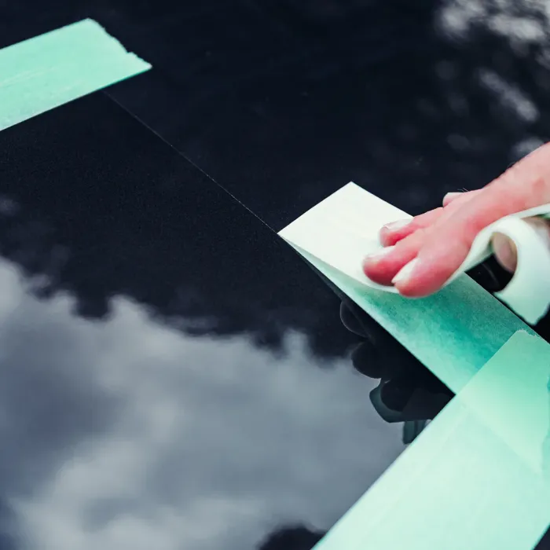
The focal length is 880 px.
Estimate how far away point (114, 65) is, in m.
0.453
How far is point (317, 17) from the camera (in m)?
0.496
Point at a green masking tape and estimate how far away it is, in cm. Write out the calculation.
Location: (438, 324)
Edges: (296, 248), (534, 333)
Size in the image = sqrt((534 - 296)^2 + (333 - 248)^2) = 253 px
Actual size ≈ 10.5 cm
Depth = focal length * actual size / size in the image = 880 * 10.5 / 253 = 36.5 cm
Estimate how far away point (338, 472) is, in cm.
32.4
